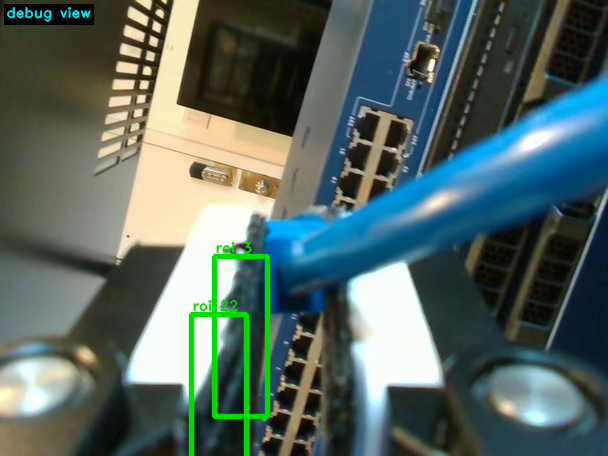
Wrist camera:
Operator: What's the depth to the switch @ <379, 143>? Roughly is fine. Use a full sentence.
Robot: Looking through the camera, the switch @ <379, 143> is about 0.27 meters away.
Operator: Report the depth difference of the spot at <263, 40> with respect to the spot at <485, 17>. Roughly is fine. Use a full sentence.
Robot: In this image, the spot at <263, 40> is behind the spot at <485, 17> by roughly 2.33 meters.
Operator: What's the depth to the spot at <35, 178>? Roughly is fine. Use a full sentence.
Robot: From the lens, the spot at <35, 178> is about 0.35 meters away.
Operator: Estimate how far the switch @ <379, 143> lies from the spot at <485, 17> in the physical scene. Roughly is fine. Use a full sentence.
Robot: The spot at <485, 17> and the switch @ <379, 143> sit about 0.07 meters from each other.
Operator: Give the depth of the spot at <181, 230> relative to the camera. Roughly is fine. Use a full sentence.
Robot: From where the picture was taken, the spot at <181, 230> is about 2.98 meters away.
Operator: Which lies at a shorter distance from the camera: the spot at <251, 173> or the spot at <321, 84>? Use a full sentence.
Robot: Between the spot at <251, 173> and the spot at <321, 84>, the one closer to the camera is the spot at <321, 84>.
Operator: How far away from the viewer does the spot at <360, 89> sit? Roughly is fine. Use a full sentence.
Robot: From where the picture was taken, the spot at <360, 89> is about 0.26 meters away.
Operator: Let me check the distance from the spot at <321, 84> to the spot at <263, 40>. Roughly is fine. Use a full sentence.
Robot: Taking depth into account, the spot at <321, 84> and the spot at <263, 40> are 2.35 meters apart.
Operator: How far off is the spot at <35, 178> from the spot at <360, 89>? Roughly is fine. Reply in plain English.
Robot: Straight-line distance, the spot at <360, 89> to the spot at <35, 178>: 0.21 meters.
